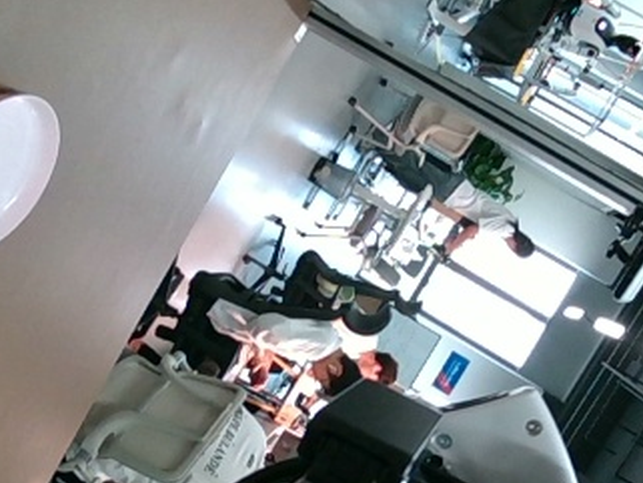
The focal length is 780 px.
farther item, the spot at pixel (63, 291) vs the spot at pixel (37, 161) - The spot at pixel (63, 291).
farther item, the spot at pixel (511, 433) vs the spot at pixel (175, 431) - The spot at pixel (175, 431).
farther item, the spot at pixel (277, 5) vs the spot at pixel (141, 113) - The spot at pixel (277, 5).
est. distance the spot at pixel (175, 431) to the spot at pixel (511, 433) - 91.4 in.
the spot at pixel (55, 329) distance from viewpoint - 46.9 in.
